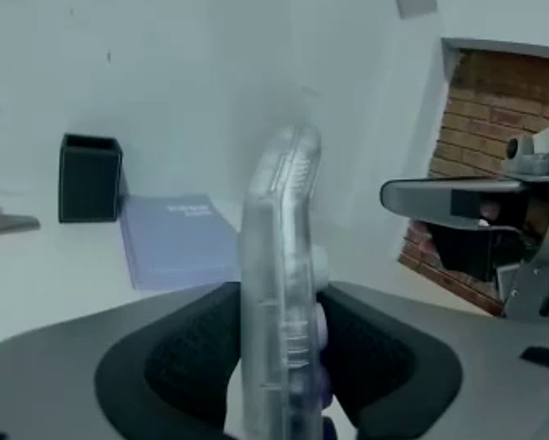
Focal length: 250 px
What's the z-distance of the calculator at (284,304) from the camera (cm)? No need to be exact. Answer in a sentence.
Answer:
The distance between the lens and the calculator at (284,304) is 8 centimeters.
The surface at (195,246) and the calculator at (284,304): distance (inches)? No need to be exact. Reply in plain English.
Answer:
Straight-line distance, the surface at (195,246) to the calculator at (284,304): 13 inches.
